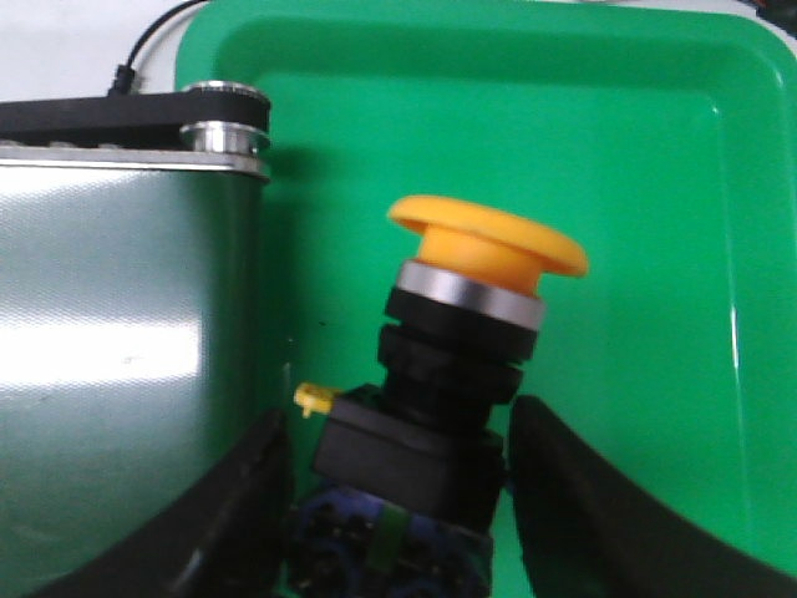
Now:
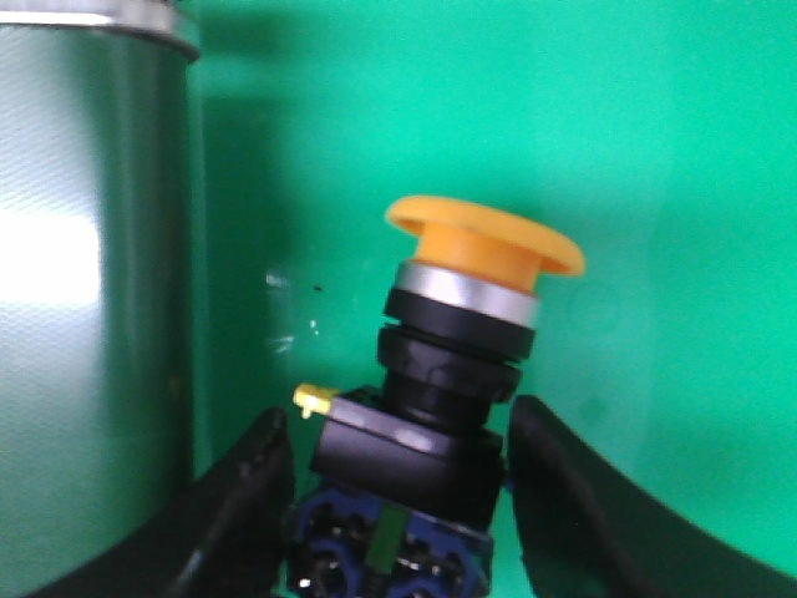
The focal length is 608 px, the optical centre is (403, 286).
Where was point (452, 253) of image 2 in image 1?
moved
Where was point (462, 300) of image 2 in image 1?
moved
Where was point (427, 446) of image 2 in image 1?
moved
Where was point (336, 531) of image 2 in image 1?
moved
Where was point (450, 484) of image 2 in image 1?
moved
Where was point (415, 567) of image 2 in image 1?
moved
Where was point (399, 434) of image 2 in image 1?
moved
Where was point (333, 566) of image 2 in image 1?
moved
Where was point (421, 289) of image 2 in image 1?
moved
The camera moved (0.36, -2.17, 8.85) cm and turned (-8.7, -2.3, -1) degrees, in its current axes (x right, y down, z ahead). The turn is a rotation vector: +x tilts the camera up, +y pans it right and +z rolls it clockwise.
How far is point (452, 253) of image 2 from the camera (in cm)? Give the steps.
Same point in image 1: it moved, so can't triangulate
Depth by eye ≈ 10.6 cm
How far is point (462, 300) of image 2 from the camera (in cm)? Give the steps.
Same point in image 1: it moved, so can't triangulate
Depth by eye ≈ 10.2 cm
